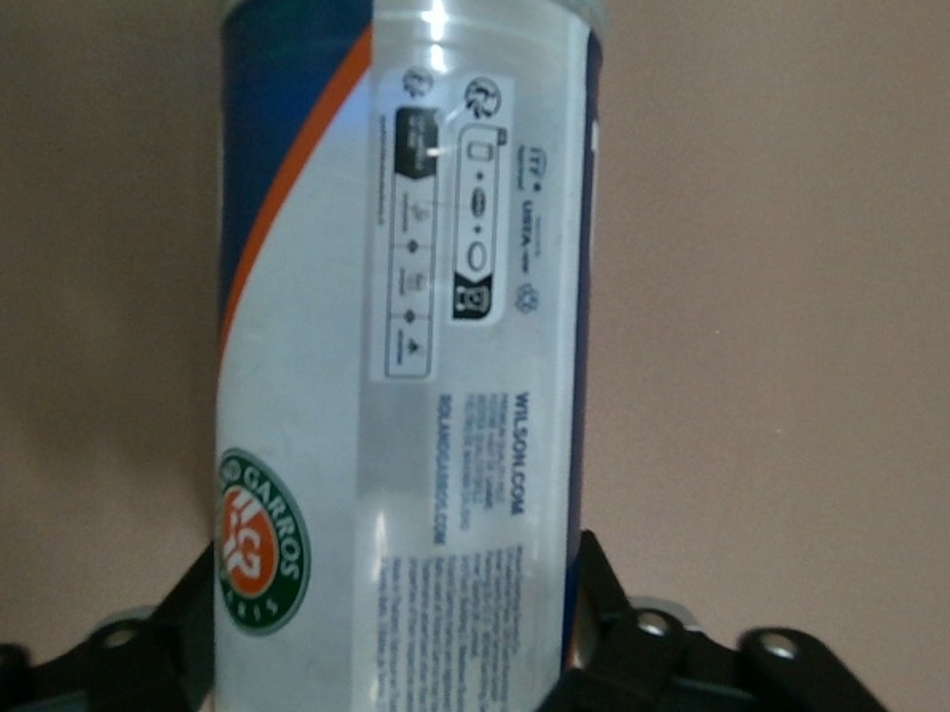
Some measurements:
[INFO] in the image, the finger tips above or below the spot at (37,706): above
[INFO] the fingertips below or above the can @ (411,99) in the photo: below
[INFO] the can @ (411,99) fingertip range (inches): 5
